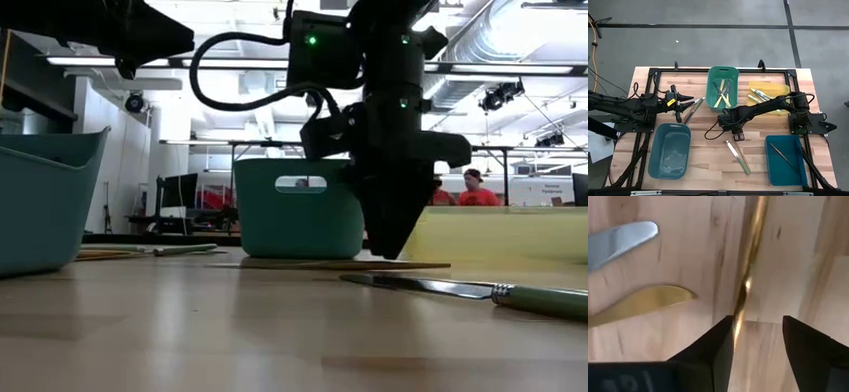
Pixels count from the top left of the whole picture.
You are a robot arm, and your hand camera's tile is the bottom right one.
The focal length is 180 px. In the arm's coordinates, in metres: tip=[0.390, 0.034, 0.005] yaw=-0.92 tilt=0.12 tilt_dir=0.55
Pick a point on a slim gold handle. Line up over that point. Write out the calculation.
Slim gold handle: at (748, 273)
Going straight down, the gripper lands at: (759, 314)
Gap right in the picture ~ -0.007 m
Gap up in the picture ~ 0.027 m
Picture right, in the arm's axes = (cos(yaw), sin(yaw)) = (cos(-0.92), sin(-0.92)) = (0.606, -0.796)
Picture up, in the arm's axes = (-sin(yaw), cos(yaw)) = (0.796, 0.606)
Move = gap right * picture right + gap up * picture up = -0.007 * (0.606, -0.796) + 0.027 * (0.796, 0.606) = (0.017, 0.022) m
Goal = tip + move = (0.390, 0.034) + (0.017, 0.022) = (0.407, 0.056) m
Distance to move = sqrt(0.017**2 + 0.022**2) = 0.028 m
Lined up before the move (within 0.02 m)? 0.028 >= 0.02, so no
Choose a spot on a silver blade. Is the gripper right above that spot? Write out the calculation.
Silver blade: at (604, 245)
Going straight down, the gripper lands at: (759, 314)
Gap right in the picture ~ -0.088 m
Gap up in the picture ~ 0.044 m
Picture right, in the arm's axes = (cos(yaw), sin(yaw)) = (cos(-0.92), sin(-0.92)) = (0.606, -0.796)
Picture up, in the arm's axes = (-sin(yaw), cos(yaw)) = (0.796, 0.606)
Move = gap right * picture right + gap up * picture up = -0.088 * (0.606, -0.796) + 0.044 * (0.796, 0.606) = (-0.018, 0.097) m
Goal = tip + move = (0.390, 0.034) + (-0.018, 0.097) = (0.372, 0.131) m
Distance to move = sqrt((-0.018)**2 + 0.097**2) = 0.099 m
Lined up (within 0.02 m)? 0.099 >= 0.02, so no
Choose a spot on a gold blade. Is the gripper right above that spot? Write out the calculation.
Gold blade: at (637, 304)
Going straight down, the gripper lands at: (759, 314)
Gap right in the picture ~ -0.075 m
Gap up in the picture ~ 0.008 m
Picture right, in the arm's axes = (cos(yaw), sin(yaw)) = (cos(-0.92), sin(-0.92)) = (0.606, -0.796)
Picture up, in the arm's axes = (-sin(yaw), cos(yaw)) = (0.796, 0.606)
Move = gap right * picture right + gap up * picture up = -0.075 * (0.606, -0.796) + 0.008 * (0.796, 0.606) = (-0.039, 0.065) m
Goal = tip + move = (0.390, 0.034) + (-0.039, 0.065) = (0.351, 0.099) m
Distance to move = sqrt((-0.039)**2 + 0.065**2) = 0.076 m
Lined up (within 0.02 m)? 0.076 >= 0.02, so no
